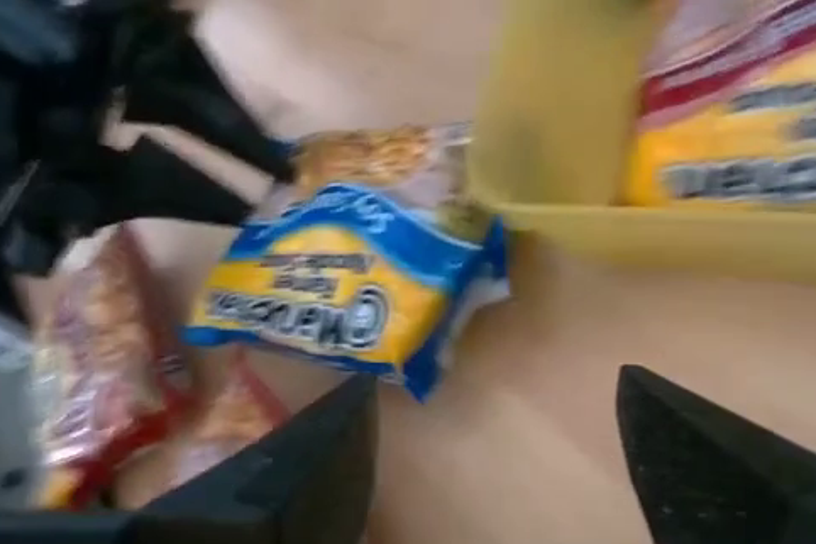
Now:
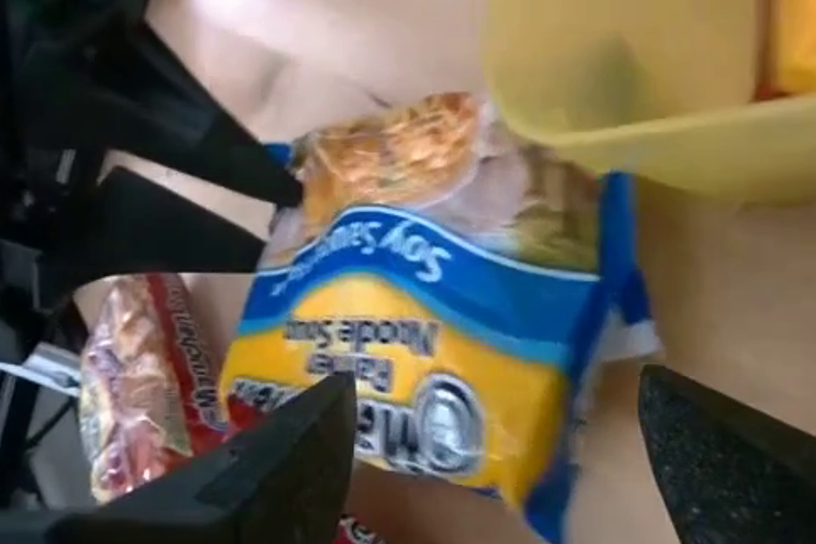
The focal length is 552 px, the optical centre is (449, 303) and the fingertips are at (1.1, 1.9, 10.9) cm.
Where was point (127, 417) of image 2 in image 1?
[96, 376]
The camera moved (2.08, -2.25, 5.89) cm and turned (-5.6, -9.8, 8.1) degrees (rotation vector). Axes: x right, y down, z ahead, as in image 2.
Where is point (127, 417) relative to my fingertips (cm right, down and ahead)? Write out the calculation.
In image 1: (96, 376)
Lens distortion: small
Without the rotation = (96, 376) rotated by (5.6, 9.8, -8.1) degrees = (228, 356)
Parallax in x = 228 - 127 = 101 px
Pixels from centre = 228 - 449 = -221 px
Depth = (focal length · move right - pixels from centre · move ahead) / parallax = (552 · 2.08 - (-221) · 5.89) / 101 = (1148.16 - (-1301.69)) / 101 = 2449.85 / 101 = 24.3 cm
Right of the camera = (x - centre x) · depth / focal length = (127 - 449) · 24.3 / 552 = -14.2 cm
Down from the camera = (y - centre y) · depth / focal length = (417 - 303) · 24.3 / 552 = 5.0 cm
From the fingertips = (right, down, depth) - fingertips = (-14.2, 5.0, 24.3) - (1.1, 1.9, 10.9) = (-15.3, 3.1, 13.4) cm
Would the fingertips close on that exact spot? no
